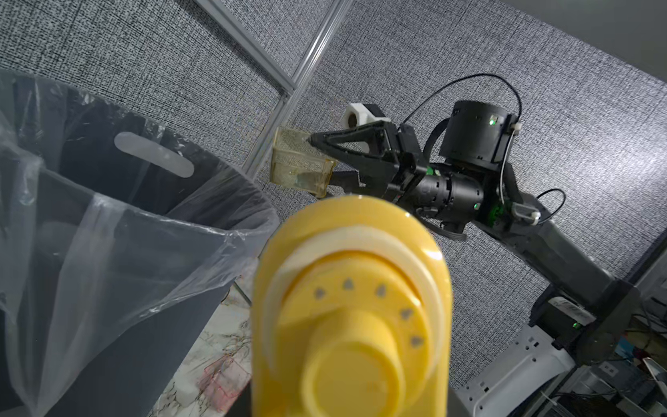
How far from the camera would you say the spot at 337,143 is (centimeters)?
The depth is 24.8 cm.
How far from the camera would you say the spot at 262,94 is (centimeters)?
About 75.3 cm from the camera.
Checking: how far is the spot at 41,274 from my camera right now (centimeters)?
Depth: 13.7 cm.
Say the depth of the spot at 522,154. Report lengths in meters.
Roughly 0.660 m.
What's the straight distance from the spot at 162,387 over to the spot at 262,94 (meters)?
About 0.680 m, straight-line.
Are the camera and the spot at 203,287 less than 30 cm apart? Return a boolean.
True
